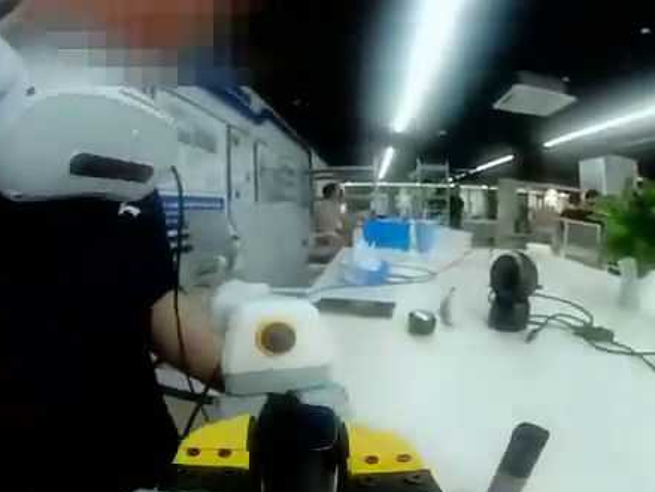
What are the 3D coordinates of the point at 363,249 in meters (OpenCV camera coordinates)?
(0.100, 0.010, 0.876)

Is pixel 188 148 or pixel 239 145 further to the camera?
pixel 239 145

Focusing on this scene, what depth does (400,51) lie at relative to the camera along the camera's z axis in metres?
2.669

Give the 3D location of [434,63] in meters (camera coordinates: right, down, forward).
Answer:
(1.137, -1.933, 2.785)

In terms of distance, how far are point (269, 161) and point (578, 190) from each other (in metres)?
4.301

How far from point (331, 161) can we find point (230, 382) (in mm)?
5586

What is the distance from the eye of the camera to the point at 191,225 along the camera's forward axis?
1.888m

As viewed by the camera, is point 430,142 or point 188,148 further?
point 430,142

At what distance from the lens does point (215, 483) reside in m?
0.058

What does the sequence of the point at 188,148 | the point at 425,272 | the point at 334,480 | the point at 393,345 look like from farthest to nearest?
1. the point at 188,148
2. the point at 425,272
3. the point at 393,345
4. the point at 334,480

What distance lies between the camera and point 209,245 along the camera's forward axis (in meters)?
1.995

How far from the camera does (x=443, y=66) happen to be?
9.399 ft

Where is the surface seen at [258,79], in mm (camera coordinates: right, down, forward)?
(-749, -1907, 3180)

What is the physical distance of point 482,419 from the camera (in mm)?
258

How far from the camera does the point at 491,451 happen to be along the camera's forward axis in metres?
0.209

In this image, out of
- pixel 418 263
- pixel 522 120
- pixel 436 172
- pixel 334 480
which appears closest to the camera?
pixel 334 480

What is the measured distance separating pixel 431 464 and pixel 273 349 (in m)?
0.168

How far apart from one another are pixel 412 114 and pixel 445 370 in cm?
452.4

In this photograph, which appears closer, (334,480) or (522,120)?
(334,480)

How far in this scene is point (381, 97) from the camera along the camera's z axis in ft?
12.540

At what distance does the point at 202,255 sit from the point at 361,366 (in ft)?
5.727

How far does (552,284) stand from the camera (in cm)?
78.7

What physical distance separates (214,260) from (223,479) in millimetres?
2045
